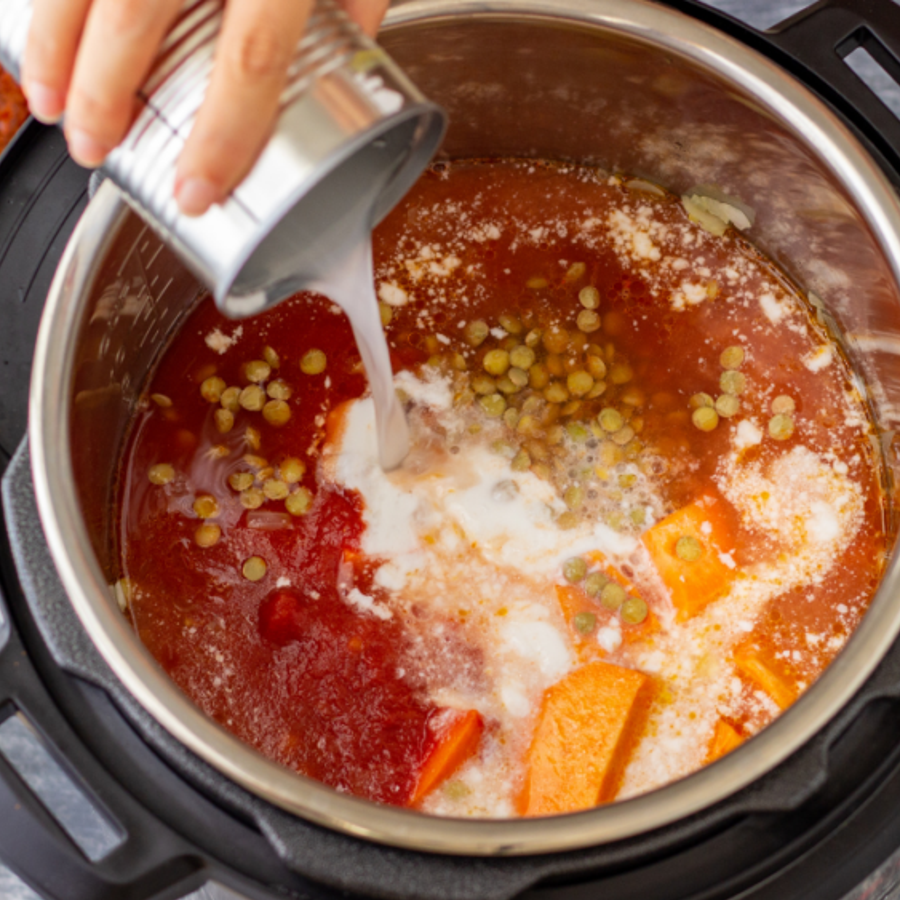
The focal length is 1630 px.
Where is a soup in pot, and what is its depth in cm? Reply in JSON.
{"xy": [515, 502], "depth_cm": 46.7}
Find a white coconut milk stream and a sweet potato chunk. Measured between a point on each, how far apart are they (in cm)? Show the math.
White coconut milk stream: pixel (370, 342), depth: about 42.2 cm
Sweet potato chunk: pixel (584, 739), depth: about 43.6 cm
Offset in the image plane: about 11.9 cm
Depth offset = 43.6 - 42.2 = 1.4 cm
Straight-line distance = sqrt(offset in the image plane^2 + depth offset^2) = sqrt(11.9^2 + 1.4^2) = 12.0 cm
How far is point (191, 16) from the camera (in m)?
0.33
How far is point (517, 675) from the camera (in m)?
0.45
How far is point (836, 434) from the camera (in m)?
0.48
